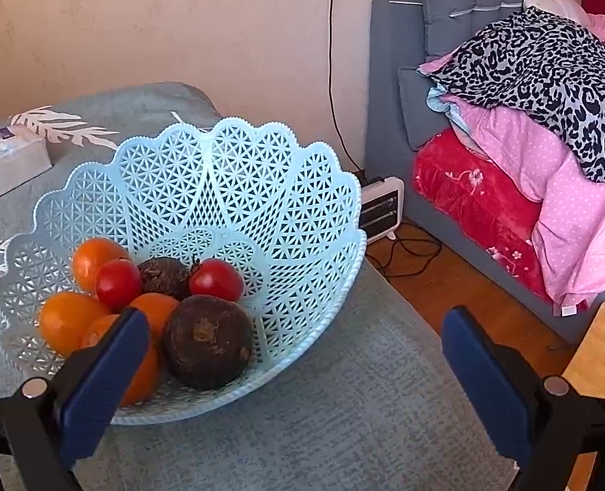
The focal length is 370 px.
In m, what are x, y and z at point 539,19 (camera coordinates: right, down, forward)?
(0.975, -0.877, 1.030)

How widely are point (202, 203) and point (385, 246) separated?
1203 mm

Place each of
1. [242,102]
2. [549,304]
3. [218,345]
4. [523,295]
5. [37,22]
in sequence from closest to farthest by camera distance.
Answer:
1. [218,345]
2. [37,22]
3. [549,304]
4. [523,295]
5. [242,102]

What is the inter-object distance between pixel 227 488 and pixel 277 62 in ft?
4.34

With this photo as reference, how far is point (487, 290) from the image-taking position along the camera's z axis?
1200 millimetres

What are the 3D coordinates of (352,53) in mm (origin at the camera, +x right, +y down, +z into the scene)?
(207, -770, 1324)

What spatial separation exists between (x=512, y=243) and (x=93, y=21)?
1.49 metres

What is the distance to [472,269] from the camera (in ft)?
4.23

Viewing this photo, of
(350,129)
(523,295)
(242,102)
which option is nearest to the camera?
(523,295)

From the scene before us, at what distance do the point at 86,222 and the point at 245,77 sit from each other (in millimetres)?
1111

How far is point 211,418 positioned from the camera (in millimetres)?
156

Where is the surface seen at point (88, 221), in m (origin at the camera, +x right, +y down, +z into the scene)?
(-0.155, -0.014, 0.233)

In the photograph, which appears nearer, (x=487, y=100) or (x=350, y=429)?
(x=350, y=429)

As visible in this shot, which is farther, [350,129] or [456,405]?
[350,129]

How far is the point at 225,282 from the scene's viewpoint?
189mm

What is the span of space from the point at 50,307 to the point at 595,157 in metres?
1.10

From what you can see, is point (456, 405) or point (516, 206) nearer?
point (456, 405)

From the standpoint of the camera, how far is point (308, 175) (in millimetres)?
225

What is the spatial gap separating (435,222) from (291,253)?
126.5 cm

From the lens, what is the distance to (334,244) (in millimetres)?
191

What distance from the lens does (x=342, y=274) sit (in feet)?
0.53

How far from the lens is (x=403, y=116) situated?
1348 mm

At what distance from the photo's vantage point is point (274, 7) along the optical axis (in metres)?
1.07
